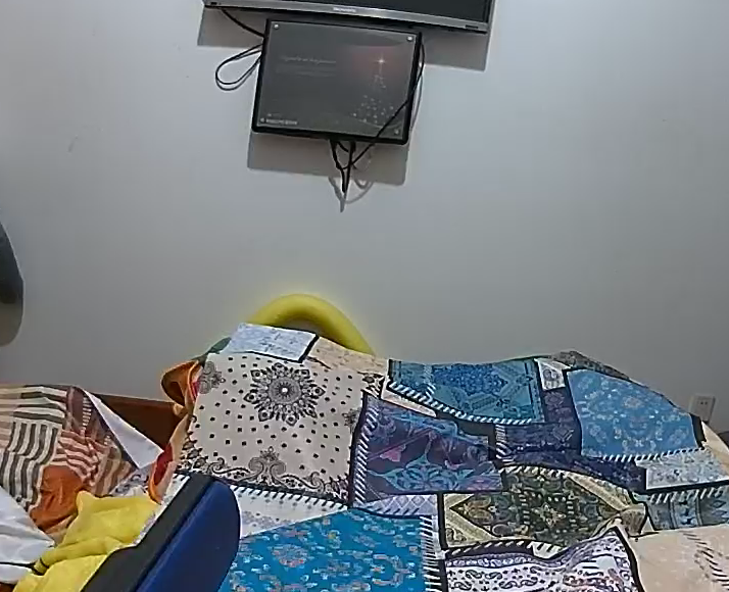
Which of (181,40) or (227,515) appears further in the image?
(181,40)

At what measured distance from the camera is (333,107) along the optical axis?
1.510m

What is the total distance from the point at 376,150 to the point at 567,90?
0.541 m

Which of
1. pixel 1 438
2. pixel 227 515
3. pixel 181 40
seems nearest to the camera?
pixel 227 515

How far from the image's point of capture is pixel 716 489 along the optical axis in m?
0.702

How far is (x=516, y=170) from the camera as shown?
162.3 centimetres

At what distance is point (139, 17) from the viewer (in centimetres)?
152.8

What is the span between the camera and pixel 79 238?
1.655m

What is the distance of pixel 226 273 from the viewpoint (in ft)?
5.521

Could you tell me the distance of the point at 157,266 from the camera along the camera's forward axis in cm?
167.7

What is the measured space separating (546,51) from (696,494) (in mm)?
1254

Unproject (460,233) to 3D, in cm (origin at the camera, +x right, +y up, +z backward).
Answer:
(25.6, 16.8, -166.2)

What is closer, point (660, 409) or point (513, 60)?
point (660, 409)

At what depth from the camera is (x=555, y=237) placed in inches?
65.55

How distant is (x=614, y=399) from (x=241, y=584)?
2.306 ft

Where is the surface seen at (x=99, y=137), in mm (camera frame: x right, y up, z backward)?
(-750, 427, -1596)

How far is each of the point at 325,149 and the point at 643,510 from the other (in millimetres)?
1240

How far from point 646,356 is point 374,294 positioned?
841 millimetres

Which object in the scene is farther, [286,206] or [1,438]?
[286,206]

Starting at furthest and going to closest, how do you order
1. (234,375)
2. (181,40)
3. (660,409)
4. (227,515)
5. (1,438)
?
1. (181,40)
2. (1,438)
3. (660,409)
4. (234,375)
5. (227,515)

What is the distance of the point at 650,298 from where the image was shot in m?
1.706

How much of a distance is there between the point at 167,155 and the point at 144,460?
858mm

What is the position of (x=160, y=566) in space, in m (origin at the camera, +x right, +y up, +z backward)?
(-0.034, -0.041, -0.089)
